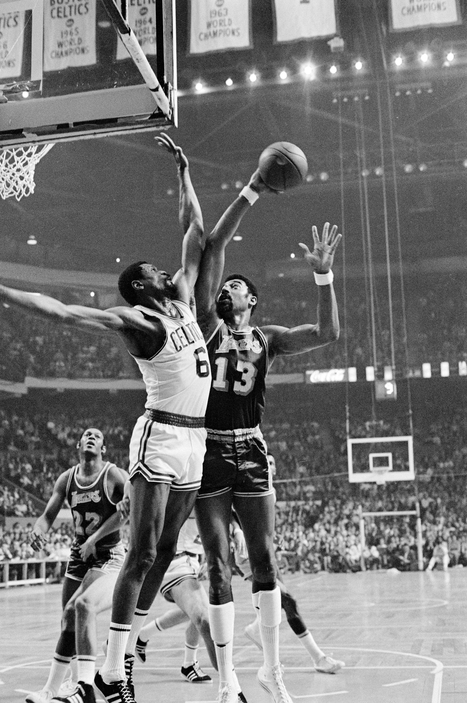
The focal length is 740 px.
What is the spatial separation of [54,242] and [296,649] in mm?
21684

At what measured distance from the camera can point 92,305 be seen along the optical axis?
26.9m

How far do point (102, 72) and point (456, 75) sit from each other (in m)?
17.1

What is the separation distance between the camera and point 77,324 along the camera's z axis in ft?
11.8

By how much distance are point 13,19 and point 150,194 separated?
19.1 meters

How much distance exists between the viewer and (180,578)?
5.84m

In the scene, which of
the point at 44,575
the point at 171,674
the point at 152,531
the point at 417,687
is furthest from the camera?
the point at 44,575

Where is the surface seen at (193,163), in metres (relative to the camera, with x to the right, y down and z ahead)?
(-1.36, -6.37, 25.06)

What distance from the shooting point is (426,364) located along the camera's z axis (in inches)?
1018

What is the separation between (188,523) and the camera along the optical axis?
21.1 ft

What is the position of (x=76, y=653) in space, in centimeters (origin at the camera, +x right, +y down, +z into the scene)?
(-99, 191, 468)

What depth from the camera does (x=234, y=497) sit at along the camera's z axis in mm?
4309

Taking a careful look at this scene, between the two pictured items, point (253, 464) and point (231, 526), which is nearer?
point (253, 464)

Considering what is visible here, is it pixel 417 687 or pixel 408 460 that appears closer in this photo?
pixel 417 687

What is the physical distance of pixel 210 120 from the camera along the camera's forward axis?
23.5m

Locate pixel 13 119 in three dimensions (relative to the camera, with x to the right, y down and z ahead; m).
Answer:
(-1.62, -1.71, 5.45)

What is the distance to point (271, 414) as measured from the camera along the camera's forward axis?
27.0m

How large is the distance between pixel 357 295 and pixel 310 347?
2285cm

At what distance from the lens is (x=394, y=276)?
2702cm

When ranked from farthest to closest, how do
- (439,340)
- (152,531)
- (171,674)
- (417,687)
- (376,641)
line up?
(439,340), (376,641), (171,674), (417,687), (152,531)

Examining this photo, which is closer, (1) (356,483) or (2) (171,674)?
(2) (171,674)

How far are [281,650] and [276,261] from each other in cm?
2172

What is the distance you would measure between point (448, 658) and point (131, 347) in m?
3.96
